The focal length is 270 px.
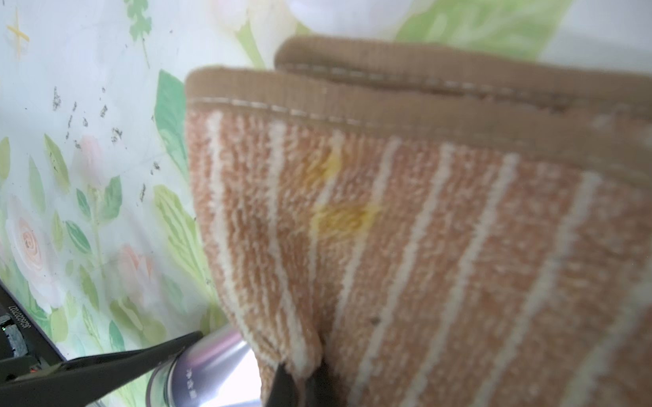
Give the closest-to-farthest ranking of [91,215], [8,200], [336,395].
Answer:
[336,395] → [91,215] → [8,200]

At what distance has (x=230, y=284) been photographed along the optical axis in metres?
0.082

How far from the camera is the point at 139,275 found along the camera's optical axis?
16.5 cm

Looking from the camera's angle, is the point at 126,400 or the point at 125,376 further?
the point at 126,400

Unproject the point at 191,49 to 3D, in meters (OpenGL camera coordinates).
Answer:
(-0.061, 0.065, -0.114)

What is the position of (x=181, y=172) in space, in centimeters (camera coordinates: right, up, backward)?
(-7.5, 1.5, -13.1)

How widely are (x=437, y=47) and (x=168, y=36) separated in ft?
0.381

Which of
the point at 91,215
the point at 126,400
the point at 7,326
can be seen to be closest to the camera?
the point at 91,215

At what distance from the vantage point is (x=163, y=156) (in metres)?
0.134

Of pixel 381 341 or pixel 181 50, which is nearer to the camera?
pixel 381 341

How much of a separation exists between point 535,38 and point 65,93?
0.242 metres

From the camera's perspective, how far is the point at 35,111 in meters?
0.180

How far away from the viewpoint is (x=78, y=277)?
20.3 cm

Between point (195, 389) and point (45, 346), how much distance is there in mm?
283

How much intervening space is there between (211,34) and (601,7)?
0.122 metres

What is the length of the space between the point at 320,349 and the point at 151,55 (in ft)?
0.474

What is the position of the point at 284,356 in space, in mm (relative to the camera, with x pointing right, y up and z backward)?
(-12, -41, -75)

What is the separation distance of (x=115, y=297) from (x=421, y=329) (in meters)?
0.213

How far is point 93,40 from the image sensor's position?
0.139m

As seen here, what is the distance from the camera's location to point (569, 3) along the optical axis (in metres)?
0.071

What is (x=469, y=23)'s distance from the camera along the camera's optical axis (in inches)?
3.08

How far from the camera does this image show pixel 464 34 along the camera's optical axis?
7.9cm
